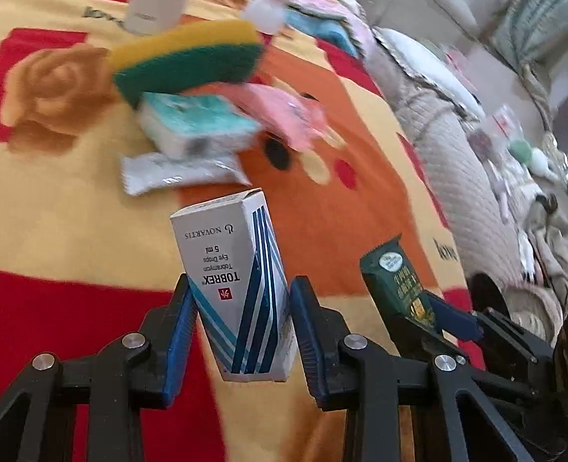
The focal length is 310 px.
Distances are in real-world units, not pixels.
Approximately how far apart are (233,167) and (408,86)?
4.316 feet

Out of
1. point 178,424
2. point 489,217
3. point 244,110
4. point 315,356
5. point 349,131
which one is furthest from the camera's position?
point 489,217

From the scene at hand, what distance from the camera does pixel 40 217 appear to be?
131mm

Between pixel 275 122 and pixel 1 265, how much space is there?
0.645 ft

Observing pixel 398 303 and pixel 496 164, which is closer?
pixel 398 303

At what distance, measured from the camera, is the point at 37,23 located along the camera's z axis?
17.6cm

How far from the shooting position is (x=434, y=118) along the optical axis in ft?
3.59

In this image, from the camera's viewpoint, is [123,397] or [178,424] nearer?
[123,397]

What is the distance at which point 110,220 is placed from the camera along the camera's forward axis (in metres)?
0.15

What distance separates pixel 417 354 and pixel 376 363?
0.11 meters

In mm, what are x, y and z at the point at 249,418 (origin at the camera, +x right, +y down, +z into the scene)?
(-16, 103, 145)

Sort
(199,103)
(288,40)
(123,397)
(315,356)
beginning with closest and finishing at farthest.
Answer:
(123,397)
(315,356)
(199,103)
(288,40)

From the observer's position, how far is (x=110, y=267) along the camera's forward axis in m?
0.14

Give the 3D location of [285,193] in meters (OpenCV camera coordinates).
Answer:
(0.001, -0.029, 0.241)

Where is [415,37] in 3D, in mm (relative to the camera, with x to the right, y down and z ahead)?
(850, -1143, 1482)

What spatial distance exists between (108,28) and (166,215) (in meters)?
0.22

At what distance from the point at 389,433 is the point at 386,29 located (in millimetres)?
1856

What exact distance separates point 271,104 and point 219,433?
0.22m

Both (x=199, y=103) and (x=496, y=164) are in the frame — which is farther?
(x=496, y=164)

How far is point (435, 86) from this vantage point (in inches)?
47.59

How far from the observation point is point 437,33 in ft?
4.81

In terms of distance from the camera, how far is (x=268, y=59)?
0.34 meters

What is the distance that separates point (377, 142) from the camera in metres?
0.37
